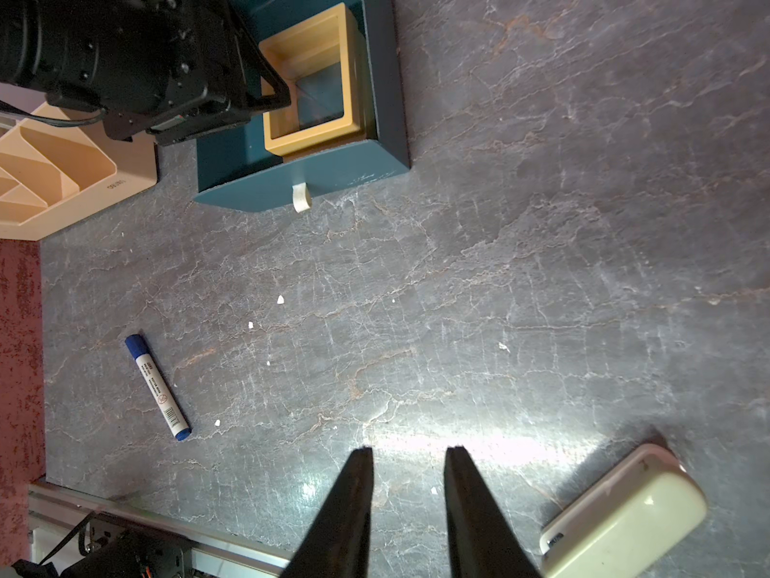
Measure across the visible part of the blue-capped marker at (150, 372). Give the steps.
Physical size ≈ 14.4 cm
Endpoints: (131, 335), (185, 438)
Size in pixels = √((185 − 131)² + (438 − 335)²) = 116 px
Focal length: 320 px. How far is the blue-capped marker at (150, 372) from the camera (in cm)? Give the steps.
Depth = focal length × physical size / size in pixels = 320 × 14.4 / 116 = 39.7 cm
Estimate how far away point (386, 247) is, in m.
0.284
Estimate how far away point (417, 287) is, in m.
0.272
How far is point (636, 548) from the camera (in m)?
0.178
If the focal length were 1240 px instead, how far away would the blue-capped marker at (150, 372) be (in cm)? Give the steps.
Depth = focal length × physical size / size in pixels = 1240 × 14.4 / 116 = 153.9 cm
